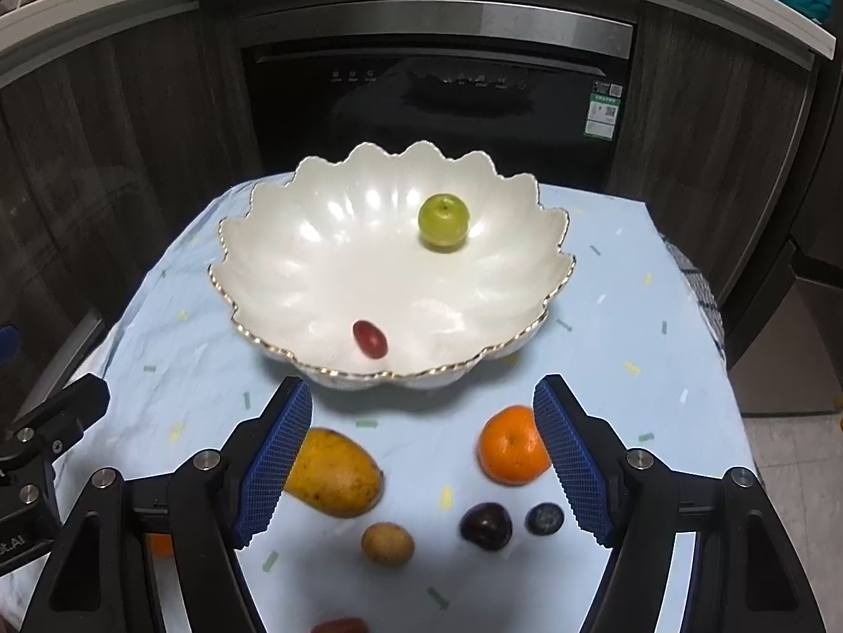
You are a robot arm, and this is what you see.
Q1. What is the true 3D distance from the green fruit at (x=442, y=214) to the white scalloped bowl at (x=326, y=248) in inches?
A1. 5

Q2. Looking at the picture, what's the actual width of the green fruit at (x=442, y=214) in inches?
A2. 2

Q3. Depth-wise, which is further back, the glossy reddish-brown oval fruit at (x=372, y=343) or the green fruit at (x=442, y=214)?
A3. green fruit

